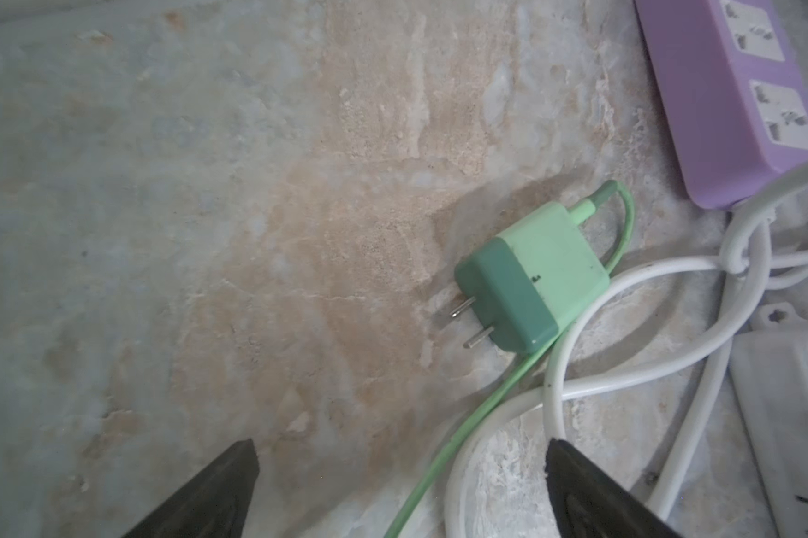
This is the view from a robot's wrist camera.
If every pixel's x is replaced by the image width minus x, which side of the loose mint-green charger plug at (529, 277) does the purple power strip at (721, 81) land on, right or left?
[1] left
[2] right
1
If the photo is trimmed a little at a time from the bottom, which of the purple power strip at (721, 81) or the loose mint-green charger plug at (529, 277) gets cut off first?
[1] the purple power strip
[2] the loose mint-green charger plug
2
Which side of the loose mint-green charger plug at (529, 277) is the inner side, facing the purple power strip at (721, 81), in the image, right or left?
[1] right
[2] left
1
